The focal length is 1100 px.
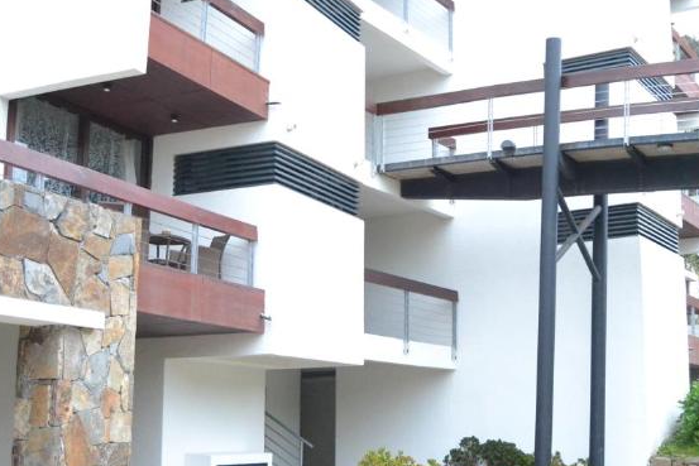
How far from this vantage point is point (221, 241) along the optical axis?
1333 cm

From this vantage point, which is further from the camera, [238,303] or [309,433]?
[309,433]

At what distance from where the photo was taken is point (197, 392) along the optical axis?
1436cm

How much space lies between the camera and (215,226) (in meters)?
12.7

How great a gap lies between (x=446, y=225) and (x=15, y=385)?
10.3m

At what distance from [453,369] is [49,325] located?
10145 mm

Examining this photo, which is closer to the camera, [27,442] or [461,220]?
[27,442]

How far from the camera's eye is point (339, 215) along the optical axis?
595 inches

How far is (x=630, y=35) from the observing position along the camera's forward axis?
58.9 ft

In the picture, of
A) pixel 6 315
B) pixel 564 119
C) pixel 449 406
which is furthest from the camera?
pixel 449 406

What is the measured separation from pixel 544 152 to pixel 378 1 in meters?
6.30

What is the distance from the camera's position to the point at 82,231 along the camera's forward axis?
9.65m

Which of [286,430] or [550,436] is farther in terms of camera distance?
[286,430]

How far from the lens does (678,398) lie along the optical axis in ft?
59.0

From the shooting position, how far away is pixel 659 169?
15.1 metres

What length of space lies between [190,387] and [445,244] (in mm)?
6351

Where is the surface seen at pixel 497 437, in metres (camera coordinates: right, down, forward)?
(2.41, 3.35, 17.84)

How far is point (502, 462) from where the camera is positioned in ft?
53.6

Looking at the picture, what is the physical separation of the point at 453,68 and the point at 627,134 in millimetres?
5377

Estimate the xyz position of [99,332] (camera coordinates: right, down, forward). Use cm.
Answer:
(-214, 86, 970)

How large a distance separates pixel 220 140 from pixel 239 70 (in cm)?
114

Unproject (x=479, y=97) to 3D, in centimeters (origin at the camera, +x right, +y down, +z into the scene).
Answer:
(192, -199, 1620)

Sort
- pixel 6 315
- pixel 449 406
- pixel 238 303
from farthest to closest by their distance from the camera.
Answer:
pixel 449 406
pixel 238 303
pixel 6 315
